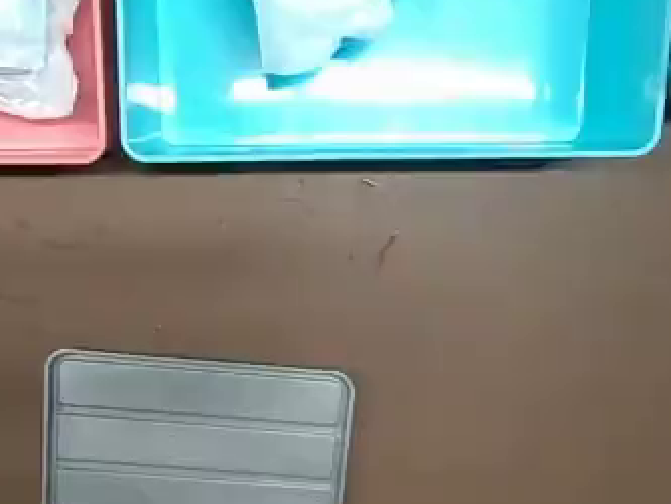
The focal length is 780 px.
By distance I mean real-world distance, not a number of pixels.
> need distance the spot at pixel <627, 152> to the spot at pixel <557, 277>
13.5 cm
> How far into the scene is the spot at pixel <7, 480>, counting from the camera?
58.5 cm
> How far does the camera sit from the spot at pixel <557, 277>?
59.9 cm
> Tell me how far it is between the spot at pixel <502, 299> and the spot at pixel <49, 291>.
34.1 cm
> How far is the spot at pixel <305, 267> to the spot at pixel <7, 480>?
29.3 cm
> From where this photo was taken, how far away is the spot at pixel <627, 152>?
48.9 cm
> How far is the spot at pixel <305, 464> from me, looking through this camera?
60.0 cm
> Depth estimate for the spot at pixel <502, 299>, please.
59.8 cm
